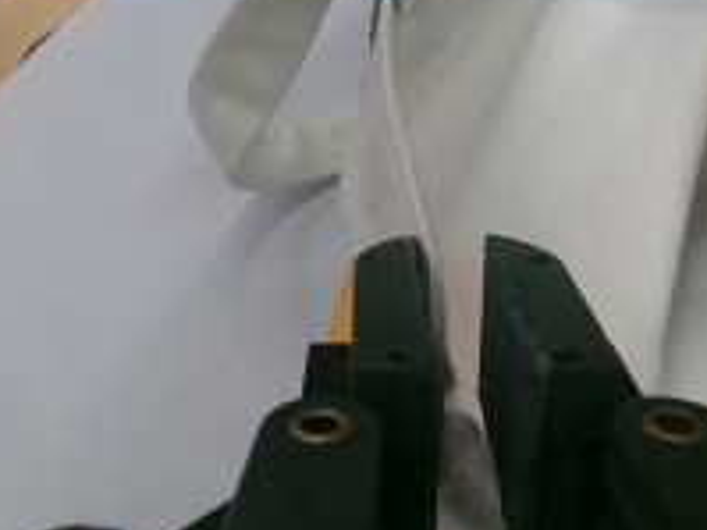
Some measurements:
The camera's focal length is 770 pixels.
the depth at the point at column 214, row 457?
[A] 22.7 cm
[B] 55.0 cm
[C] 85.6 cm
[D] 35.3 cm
A

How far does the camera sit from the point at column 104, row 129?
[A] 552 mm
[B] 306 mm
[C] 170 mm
B

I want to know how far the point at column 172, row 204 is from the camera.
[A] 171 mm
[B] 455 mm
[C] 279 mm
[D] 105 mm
C

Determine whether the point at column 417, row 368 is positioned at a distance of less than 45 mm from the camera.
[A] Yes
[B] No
B

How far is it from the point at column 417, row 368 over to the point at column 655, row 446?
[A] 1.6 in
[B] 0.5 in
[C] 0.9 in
C

